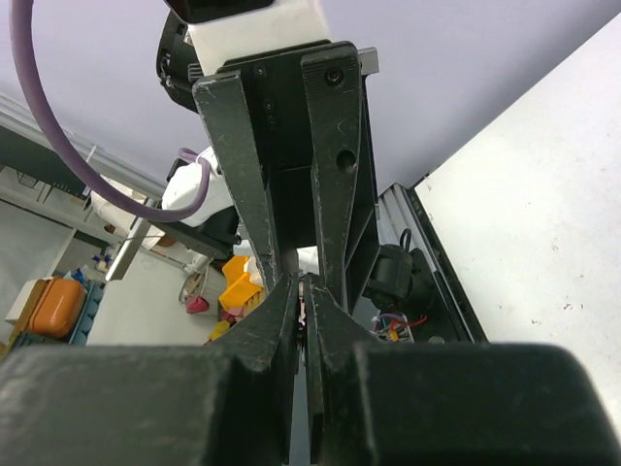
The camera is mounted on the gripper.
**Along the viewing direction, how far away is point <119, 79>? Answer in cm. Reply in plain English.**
The depth of point <119, 79> is 60.7 cm.

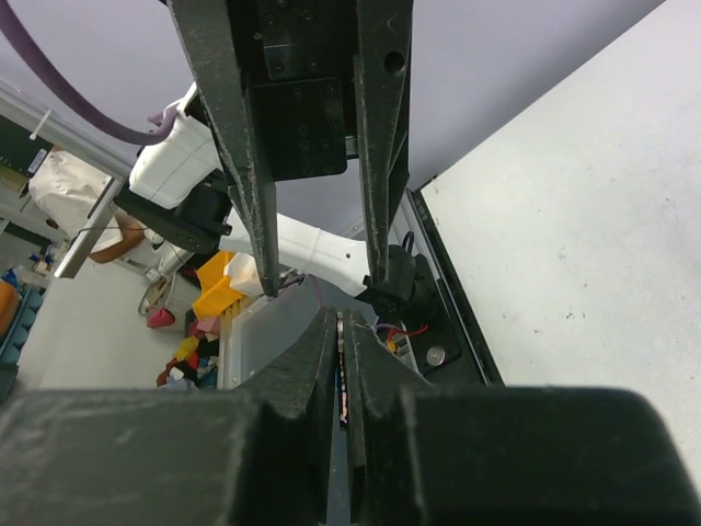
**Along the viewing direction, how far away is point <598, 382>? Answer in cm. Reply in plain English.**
The depth of point <598, 382> is 45.8 cm.

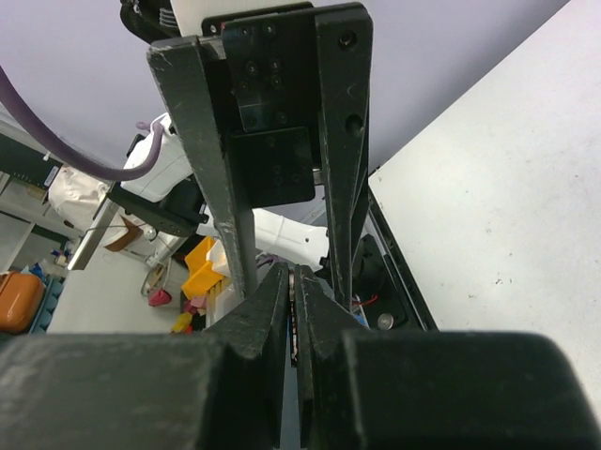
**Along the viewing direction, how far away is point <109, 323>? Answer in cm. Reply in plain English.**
The depth of point <109, 323> is 228.8 cm.

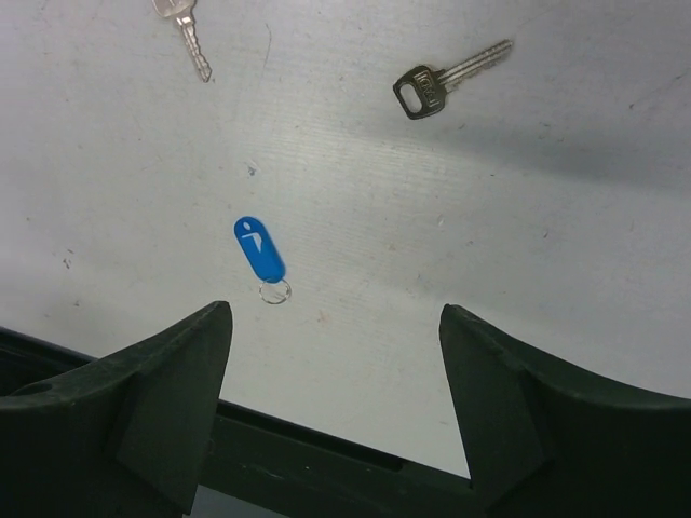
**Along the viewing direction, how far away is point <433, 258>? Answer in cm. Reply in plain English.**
The depth of point <433, 258> is 24.4 cm.

